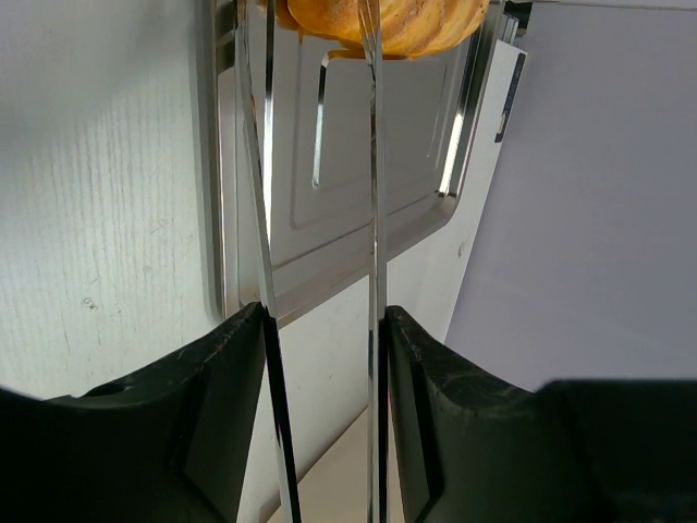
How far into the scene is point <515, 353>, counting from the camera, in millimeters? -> The depth is 680 mm.
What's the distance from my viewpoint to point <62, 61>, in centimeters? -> Close to 15.0 cm.
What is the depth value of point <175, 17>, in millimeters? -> Somewhere near 176 mm.
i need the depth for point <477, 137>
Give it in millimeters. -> 516 mm or so.
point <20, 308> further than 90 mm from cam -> yep
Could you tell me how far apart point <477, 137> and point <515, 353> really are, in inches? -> Best guess: 14.0 in.
